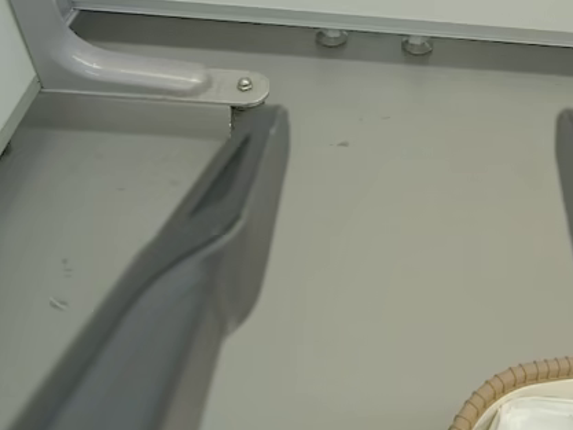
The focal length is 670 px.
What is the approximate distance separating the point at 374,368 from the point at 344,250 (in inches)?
4.78

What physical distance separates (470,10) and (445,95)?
0.360ft

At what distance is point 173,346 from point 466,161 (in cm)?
66.6

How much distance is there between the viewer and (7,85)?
24.97 inches

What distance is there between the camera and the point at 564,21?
70.1cm

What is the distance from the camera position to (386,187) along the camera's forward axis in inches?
27.21

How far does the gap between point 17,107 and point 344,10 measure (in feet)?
1.129

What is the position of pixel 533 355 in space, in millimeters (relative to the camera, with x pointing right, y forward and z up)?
(212, 563, -121)

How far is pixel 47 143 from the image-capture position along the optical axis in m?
0.752

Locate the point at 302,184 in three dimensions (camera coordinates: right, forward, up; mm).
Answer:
(18, 699, 32)

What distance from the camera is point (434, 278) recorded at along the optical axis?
2.031 feet

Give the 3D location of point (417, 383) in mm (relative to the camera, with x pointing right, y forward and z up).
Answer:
(108, 557, -138)

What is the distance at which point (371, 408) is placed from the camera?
0.547 meters

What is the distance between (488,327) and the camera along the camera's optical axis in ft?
1.912

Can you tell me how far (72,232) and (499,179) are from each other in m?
0.426

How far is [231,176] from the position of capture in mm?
101

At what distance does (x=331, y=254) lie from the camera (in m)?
0.642
